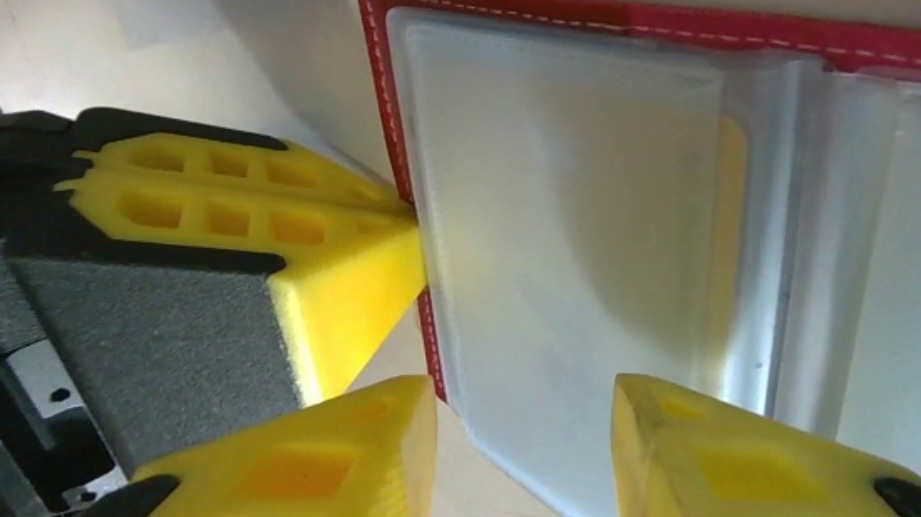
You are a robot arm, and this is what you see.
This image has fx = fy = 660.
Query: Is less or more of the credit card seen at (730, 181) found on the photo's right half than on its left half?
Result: more
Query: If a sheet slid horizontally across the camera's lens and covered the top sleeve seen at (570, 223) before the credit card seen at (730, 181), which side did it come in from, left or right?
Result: left
